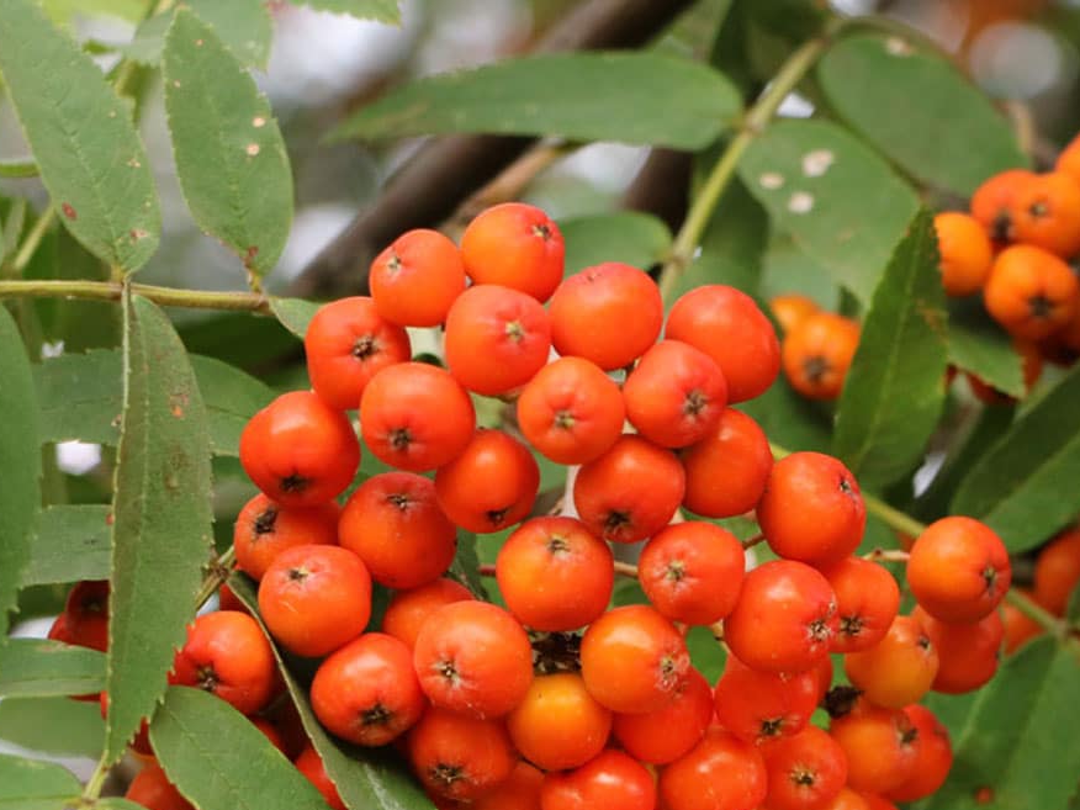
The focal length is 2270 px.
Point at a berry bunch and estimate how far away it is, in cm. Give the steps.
Location: (551, 647)
Edge pixels: (270, 405), (943, 773)
Size in pixels = sqrt((943 - 270)**2 + (773 - 405)**2) = 767 px
Real size ~ 6.6 cm
Distance from the camera = focal length * real size / size in pixels = 2270 * 6.6 / 767 = 19.5 cm
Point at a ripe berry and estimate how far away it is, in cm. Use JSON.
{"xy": [599, 803], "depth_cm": 19.2}
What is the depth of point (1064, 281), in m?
0.26
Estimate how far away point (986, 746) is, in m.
0.24
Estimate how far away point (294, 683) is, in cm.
19.8
